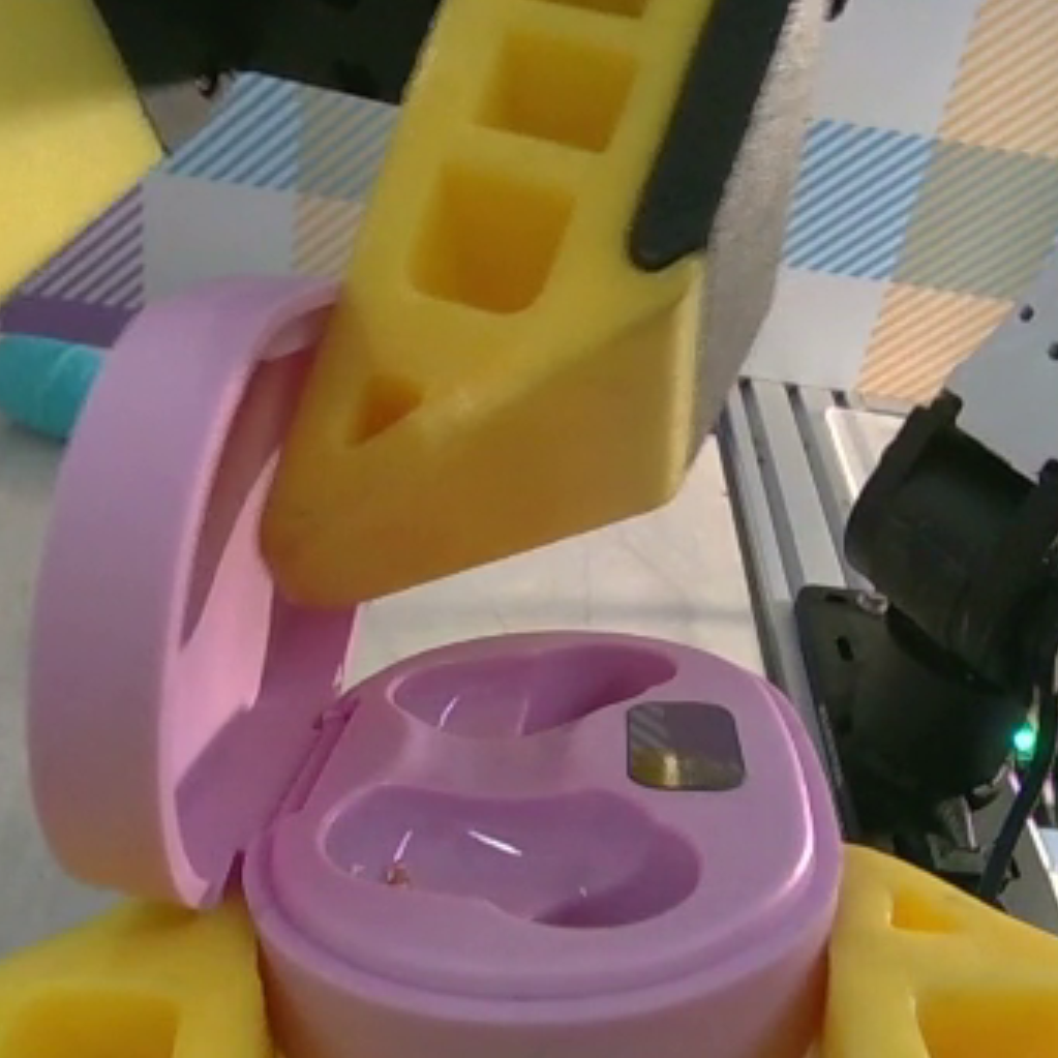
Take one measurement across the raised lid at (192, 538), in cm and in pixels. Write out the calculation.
Physical size ≈ 3.9 cm
Endpoints: (192, 293), (192, 907)
Apparent size = 907 − 293 = 614 px
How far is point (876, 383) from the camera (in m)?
0.76
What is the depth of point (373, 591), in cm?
9.8
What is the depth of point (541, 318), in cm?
8.6
